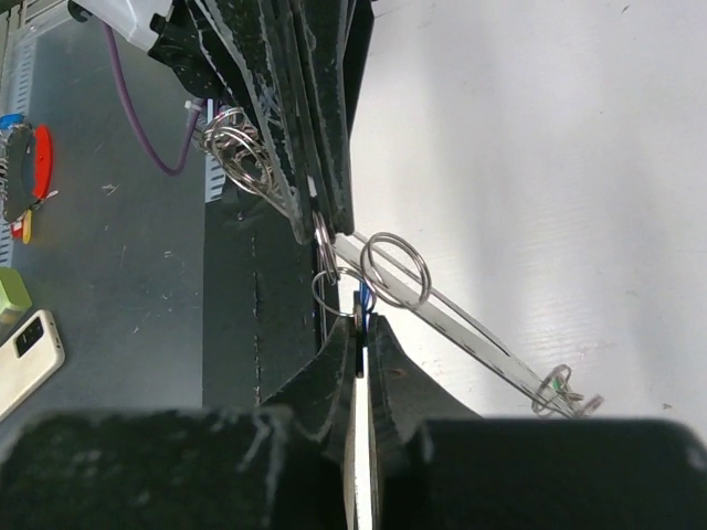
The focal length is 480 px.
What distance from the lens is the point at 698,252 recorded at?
0.32 meters

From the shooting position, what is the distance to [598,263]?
1.122 feet

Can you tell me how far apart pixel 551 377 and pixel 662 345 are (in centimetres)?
7.5

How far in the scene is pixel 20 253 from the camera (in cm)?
64.3

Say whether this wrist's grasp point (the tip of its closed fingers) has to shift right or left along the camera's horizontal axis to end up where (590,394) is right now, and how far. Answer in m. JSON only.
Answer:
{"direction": "right", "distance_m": 0.163}

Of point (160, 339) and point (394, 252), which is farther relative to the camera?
point (160, 339)

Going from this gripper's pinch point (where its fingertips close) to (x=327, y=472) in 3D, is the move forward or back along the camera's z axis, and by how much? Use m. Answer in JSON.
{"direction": "back", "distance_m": 0.103}

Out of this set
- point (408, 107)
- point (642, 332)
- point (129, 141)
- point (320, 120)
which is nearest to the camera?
point (320, 120)

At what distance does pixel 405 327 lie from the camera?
39.4 cm

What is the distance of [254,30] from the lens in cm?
10.4

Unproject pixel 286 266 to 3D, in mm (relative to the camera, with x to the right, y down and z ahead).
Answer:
(-63, 2, 456)

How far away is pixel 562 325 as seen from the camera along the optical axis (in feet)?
1.13

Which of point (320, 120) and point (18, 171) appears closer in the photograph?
point (320, 120)

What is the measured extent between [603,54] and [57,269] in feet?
2.09

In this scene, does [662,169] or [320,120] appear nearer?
[320,120]

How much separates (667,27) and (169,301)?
51.2cm

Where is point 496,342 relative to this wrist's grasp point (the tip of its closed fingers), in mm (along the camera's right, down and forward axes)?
(105, 40, 208)

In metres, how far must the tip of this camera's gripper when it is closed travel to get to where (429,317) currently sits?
0.24

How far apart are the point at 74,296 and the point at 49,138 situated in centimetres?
24.5

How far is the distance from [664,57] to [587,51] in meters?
0.06

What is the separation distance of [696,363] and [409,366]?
29.9 cm

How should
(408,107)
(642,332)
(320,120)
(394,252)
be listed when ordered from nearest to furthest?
(320,120)
(642,332)
(394,252)
(408,107)

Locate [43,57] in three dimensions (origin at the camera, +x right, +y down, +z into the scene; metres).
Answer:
(-0.462, -0.309, 0.722)

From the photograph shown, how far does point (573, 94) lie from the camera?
0.38 m

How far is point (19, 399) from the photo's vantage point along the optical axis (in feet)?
1.87

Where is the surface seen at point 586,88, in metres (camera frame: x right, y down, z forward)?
(0.185, -0.140, 0.372)

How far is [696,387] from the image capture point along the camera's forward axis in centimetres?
30.2
